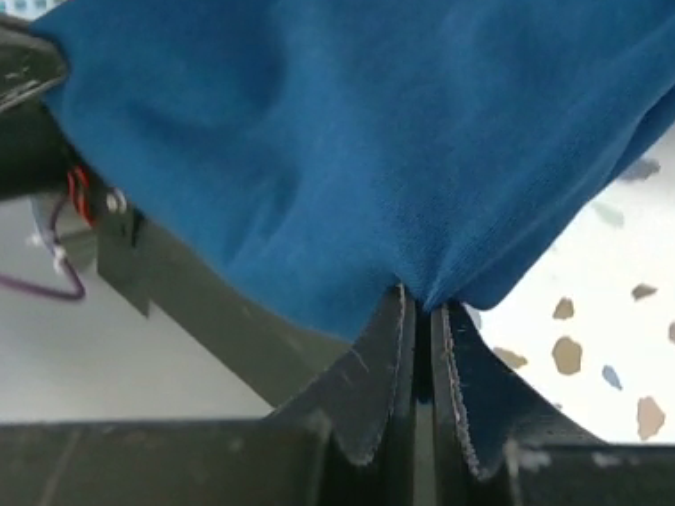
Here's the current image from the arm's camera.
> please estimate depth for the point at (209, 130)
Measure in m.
About 0.220 m
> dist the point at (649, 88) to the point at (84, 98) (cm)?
About 18.0 cm
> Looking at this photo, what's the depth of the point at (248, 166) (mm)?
About 205 mm
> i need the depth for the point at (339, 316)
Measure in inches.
About 6.4 in
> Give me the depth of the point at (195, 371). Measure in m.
About 0.496 m
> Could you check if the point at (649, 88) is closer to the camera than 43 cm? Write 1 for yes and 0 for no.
1
